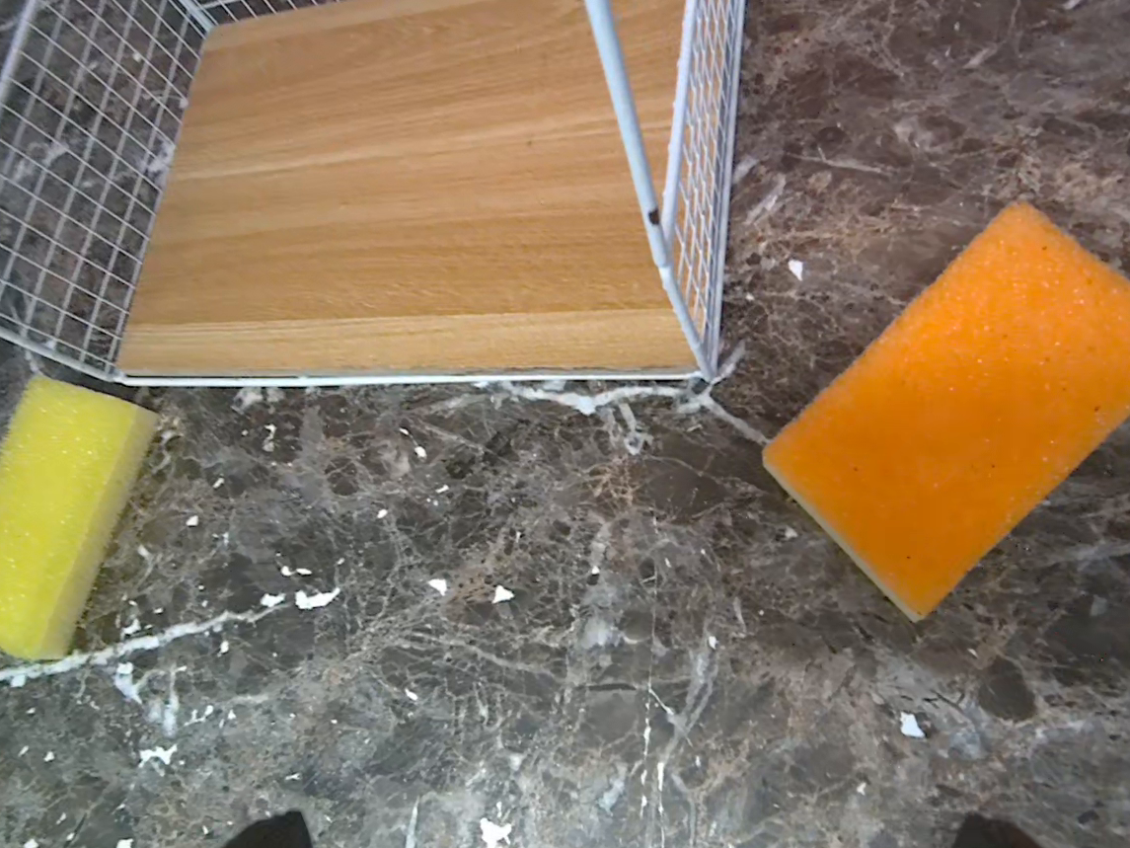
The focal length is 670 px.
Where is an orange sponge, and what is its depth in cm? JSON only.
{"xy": [981, 408], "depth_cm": 21.0}
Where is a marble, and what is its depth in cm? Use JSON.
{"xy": [609, 582], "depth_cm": 24.9}
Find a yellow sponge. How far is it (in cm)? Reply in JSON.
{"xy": [38, 521], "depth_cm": 30.8}
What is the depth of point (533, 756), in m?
0.242
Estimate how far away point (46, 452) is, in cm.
31.6
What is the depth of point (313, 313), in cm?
30.0
